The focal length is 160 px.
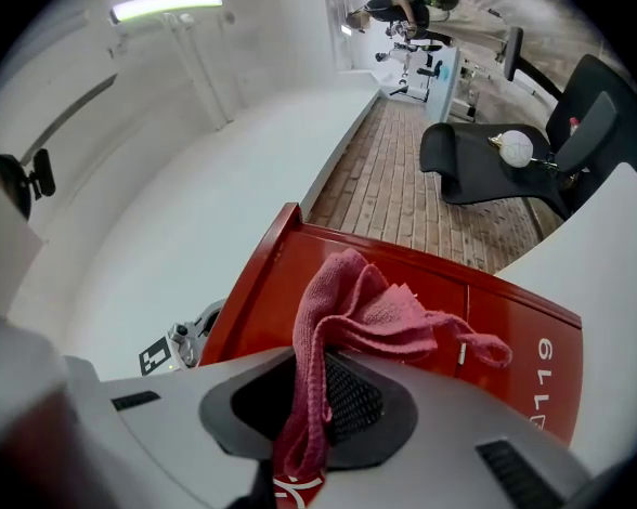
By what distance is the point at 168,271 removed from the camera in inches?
19.71

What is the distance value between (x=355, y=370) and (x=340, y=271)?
0.061m

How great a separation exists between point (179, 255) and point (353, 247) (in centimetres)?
70.2

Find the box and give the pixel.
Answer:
(516,326)

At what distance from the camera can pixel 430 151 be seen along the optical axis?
0.635 metres

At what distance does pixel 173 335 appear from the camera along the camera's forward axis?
0.164 meters

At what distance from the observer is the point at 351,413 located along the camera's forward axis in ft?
0.203

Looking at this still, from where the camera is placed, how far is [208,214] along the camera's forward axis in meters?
0.626

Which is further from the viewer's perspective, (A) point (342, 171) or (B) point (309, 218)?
(A) point (342, 171)

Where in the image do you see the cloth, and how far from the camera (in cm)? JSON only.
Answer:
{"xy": [361, 305], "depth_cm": 11.0}

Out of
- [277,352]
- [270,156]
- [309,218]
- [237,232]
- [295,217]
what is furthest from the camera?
[270,156]

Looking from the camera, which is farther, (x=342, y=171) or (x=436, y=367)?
(x=342, y=171)

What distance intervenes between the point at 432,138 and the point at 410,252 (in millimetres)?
892

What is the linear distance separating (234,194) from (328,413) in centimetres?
80.1

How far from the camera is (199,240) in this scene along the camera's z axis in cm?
55.6

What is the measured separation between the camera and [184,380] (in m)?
0.045

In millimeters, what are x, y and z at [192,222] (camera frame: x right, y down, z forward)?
(-564, -154, 620)

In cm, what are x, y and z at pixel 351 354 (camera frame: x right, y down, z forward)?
(2.1, 6.1, 8.9)

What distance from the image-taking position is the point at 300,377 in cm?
8.6
